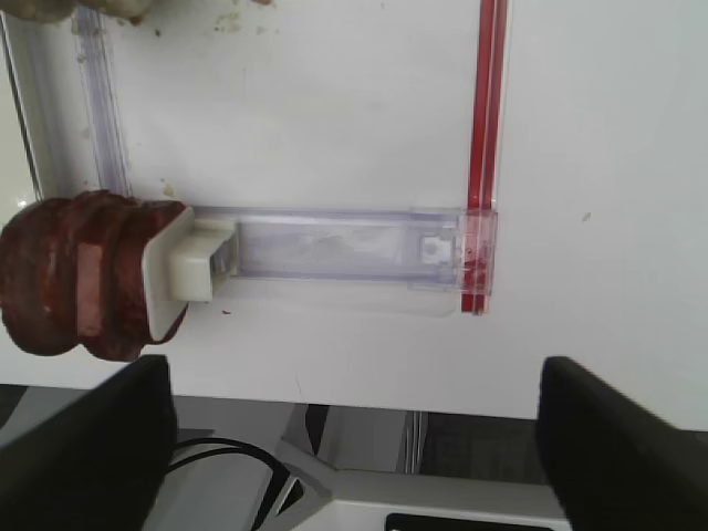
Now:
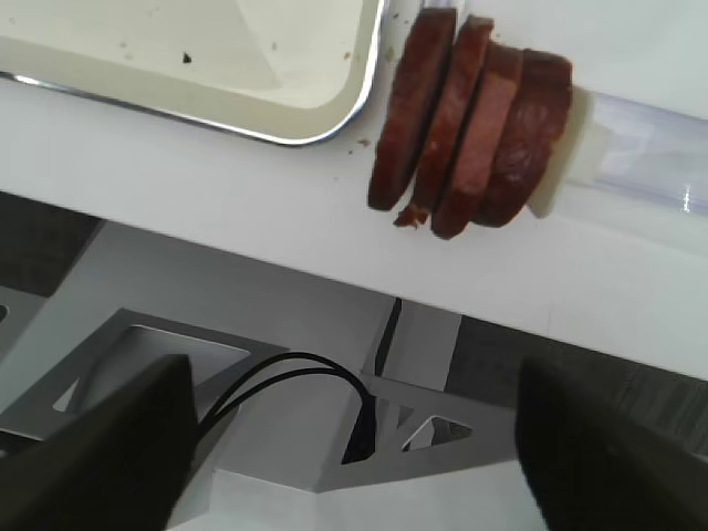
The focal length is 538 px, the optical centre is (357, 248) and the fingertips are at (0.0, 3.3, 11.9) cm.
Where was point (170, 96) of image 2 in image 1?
out of view
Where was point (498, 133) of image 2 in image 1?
[97, 287]
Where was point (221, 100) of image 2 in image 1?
out of view
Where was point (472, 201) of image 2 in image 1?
[100, 338]
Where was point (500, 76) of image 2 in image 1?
[88, 244]
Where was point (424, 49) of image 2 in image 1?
[6, 248]
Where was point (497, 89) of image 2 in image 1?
[88, 254]
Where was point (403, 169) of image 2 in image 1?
[39, 328]
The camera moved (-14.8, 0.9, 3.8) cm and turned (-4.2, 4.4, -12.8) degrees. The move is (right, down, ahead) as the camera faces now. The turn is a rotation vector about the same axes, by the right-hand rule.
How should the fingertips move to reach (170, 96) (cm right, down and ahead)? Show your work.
Same point in image 1: out of view, so can't triangulate
Depth by eye ≈ 20.7 cm
Right of the camera = (x - centre x) * depth / focal length = (170 - 357) * 20.7 / 538 = -7.2 cm
Down from the camera = (y - centre y) * depth / focal length = (96 - 248) * 20.7 / 538 = -5.8 cm
Offset = (right, down, depth) - fingertips = (-7.2, -5.8, 20.7) - (0.0, 3.3, 11.9) = (-7.2, -9.1, 8.8) cm
Is that point where the fingertips would close? no
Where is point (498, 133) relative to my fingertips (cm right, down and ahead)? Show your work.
Same point in image 1: (97, 287)
Lens distortion: small
Corrected for the turn = (97, 287) rotated by (4.2, -4.4, 12.8) degrees = (46, 183)
Disparity in x = 46 - 498 = -452 px
Pixels from centre = 46 - 357 = -311 px
Depth = (focal length * move right - pixels from centre * move ahead) / disparity = (538 * (-14.8) - (-311) * 3.8) / (-452) = (-7962.4 - (-1181.8)) / (-452) = -6780.6 / (-452) = 15.0 cm
Right of the camera = (x - centre x) * depth / focal length = (498 - 357) * 15.0 / 538 = 3.9 cm
Down from the camera = (y - centre y) * depth / focal length = (133 - 248) * 15.0 / 538 = -3.2 cm
Offset = (right, down, depth) - fingertips = (3.9, -3.2, 15.0) - (0.0, 3.3, 11.9) = (3.9, -6.5, 3.1) cm
Is that point where the fingertips would close? no
